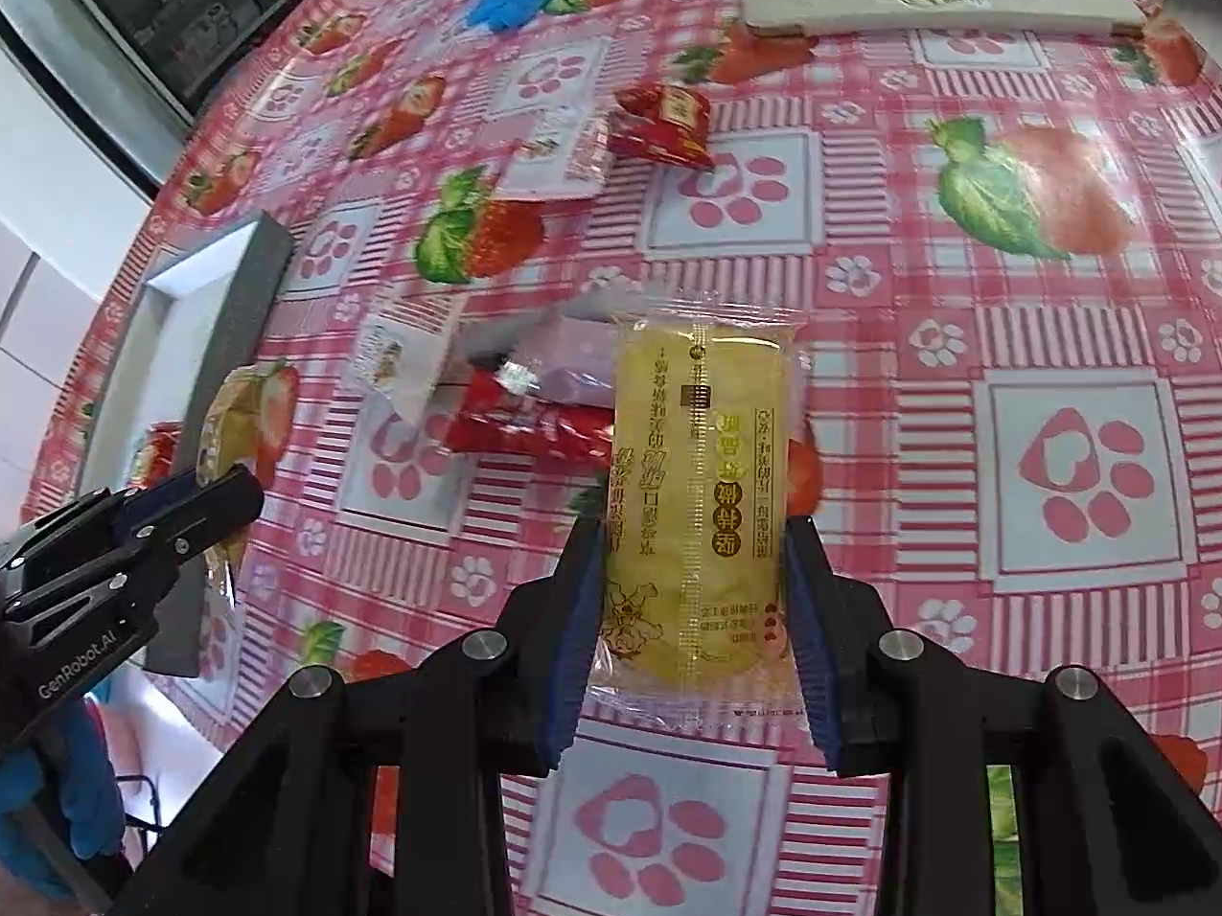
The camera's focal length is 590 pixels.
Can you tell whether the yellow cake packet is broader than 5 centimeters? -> no
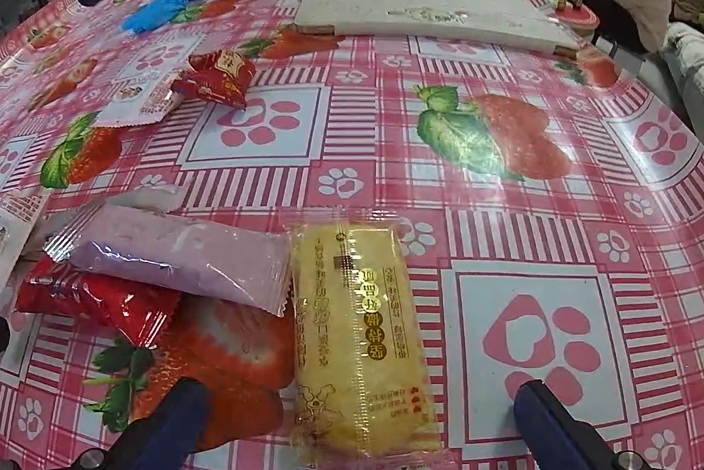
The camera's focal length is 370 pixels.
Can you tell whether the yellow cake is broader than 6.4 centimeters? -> no
